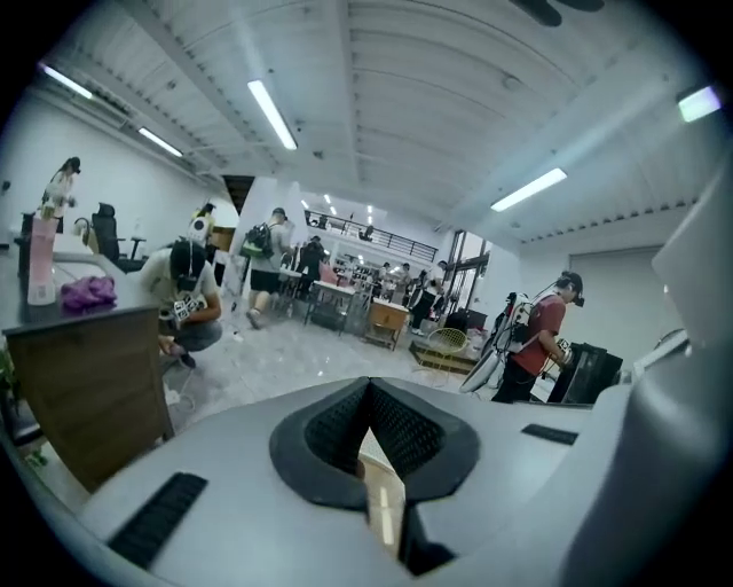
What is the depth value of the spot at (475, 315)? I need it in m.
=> 3.415
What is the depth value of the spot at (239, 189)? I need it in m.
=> 3.610
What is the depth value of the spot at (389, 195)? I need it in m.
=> 3.036
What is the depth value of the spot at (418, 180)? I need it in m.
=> 2.502
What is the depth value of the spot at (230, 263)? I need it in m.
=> 2.600
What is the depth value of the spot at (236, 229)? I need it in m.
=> 3.162
